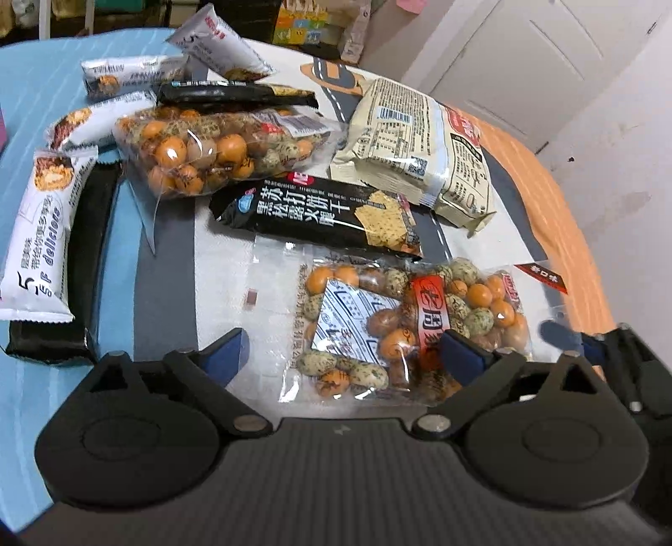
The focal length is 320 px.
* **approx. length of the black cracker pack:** 12.6 centimeters.
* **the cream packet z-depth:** 23.1 centimeters.
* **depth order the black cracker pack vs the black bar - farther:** The black cracker pack.
